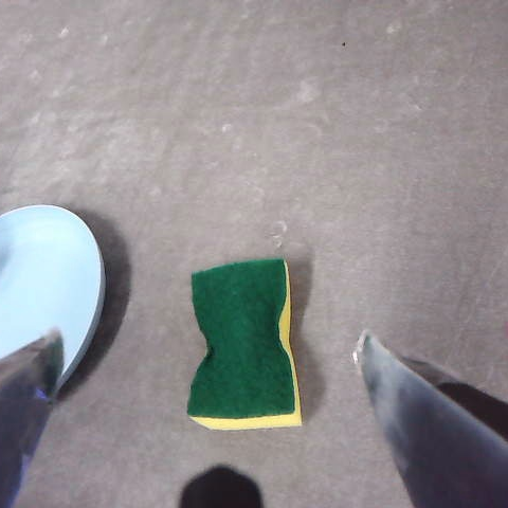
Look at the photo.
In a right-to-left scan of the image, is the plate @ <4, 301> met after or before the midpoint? after
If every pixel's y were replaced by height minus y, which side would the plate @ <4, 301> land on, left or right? left
